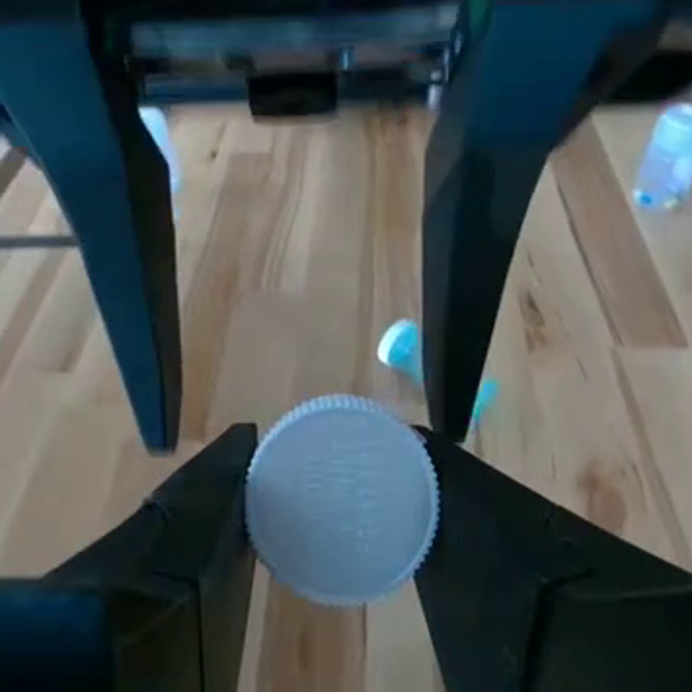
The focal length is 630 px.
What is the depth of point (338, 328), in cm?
38.6
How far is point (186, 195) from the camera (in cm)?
49.9
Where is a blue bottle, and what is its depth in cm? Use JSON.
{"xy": [687, 123], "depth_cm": 39.4}
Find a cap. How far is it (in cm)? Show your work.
Pixel: (340, 476)
Edge pixels: (342, 396), (342, 605)
Size in the image = 605 - 396 = 209 px
Physical size ≈ 2.9 cm
Distance from the camera = focal length × physical size / size in the image = 630 × 2.9 / 209 = 8.7 cm
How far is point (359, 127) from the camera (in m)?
0.543
